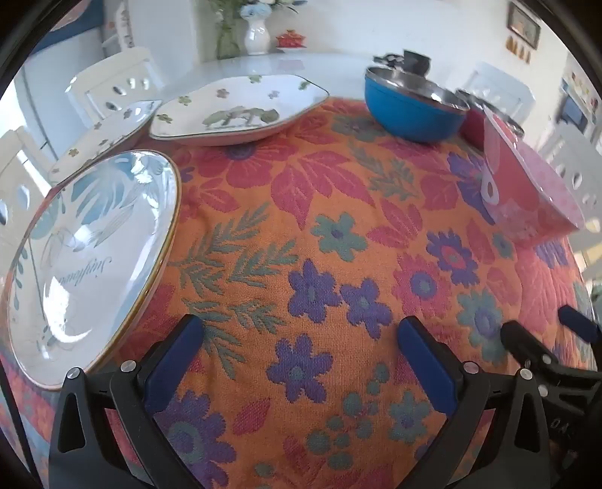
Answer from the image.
The range from the camera to point (295, 392) is 8.9 centimeters.
Comparing point (366, 406) and point (246, 128), the more distant object is point (246, 128).
The z-distance from the camera to point (230, 444) is 7.3 centimeters.
The camera sees point (352, 344) at a depth of 10.3 centimeters.
The distance from the camera to point (183, 333) is 8.4 centimeters.
Measured from the camera, point (271, 341) is 10.4 centimeters away.
